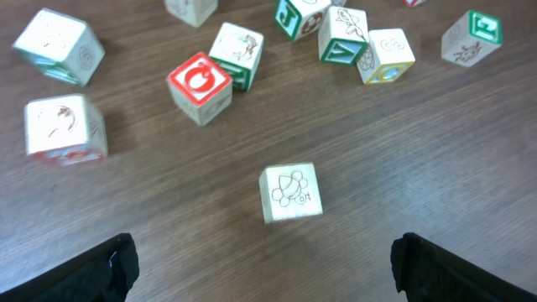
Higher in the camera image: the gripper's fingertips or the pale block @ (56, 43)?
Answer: The pale block @ (56, 43)
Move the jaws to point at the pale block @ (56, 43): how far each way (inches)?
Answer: 5.2 in to the left and 2.3 in up
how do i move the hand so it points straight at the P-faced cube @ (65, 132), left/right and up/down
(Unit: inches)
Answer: 4.5 in to the left and 0.6 in up
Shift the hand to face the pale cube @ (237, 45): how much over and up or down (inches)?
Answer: 0.8 in to the left and 2.2 in up
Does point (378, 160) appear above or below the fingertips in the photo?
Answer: Above
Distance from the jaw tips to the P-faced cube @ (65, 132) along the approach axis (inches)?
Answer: Roughly 2.8 in
